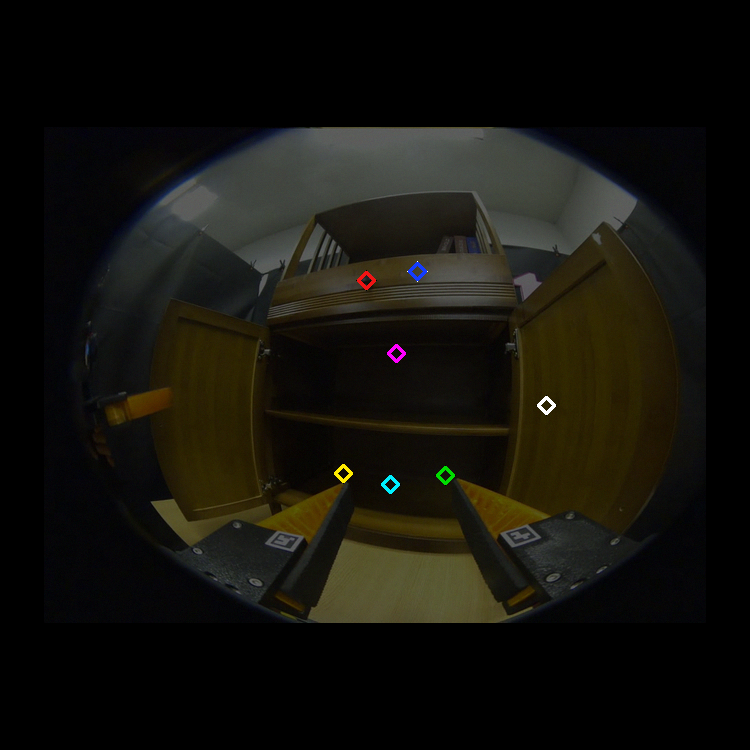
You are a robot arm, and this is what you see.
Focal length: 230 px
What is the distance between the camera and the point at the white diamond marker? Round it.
Approx. 21 centimetres.

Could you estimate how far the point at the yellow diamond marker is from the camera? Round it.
Approx. 76 centimetres.

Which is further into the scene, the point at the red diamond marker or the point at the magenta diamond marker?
The point at the magenta diamond marker.

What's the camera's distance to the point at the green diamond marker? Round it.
Approx. 68 centimetres.

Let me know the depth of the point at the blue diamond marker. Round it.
Approx. 42 centimetres.

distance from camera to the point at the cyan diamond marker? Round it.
Approx. 67 centimetres.

